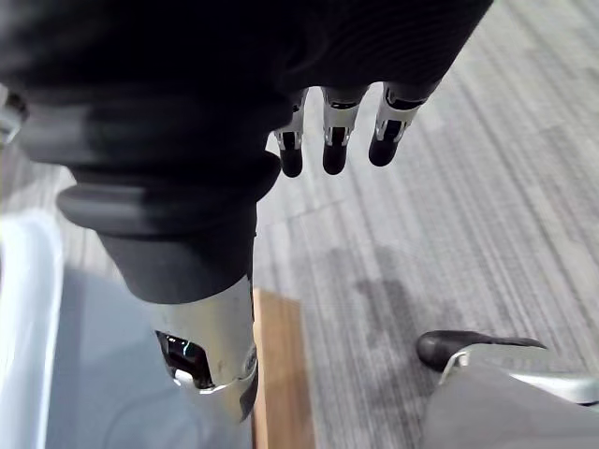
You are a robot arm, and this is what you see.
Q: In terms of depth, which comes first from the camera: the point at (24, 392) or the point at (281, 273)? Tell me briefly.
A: It's the point at (24, 392).
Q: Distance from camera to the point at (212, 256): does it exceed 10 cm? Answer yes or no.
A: No
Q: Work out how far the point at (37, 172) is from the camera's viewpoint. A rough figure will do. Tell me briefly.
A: Roughly 128 cm.
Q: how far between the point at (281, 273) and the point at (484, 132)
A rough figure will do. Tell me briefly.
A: It comes to 53 cm.
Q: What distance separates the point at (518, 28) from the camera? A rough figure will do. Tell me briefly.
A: Looks like 63 cm.
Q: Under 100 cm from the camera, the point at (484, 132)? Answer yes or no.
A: Yes
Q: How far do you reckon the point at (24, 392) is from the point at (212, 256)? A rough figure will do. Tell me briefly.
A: Straight line: 20 cm.
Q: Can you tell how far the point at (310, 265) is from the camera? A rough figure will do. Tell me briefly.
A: That's 66 cm.
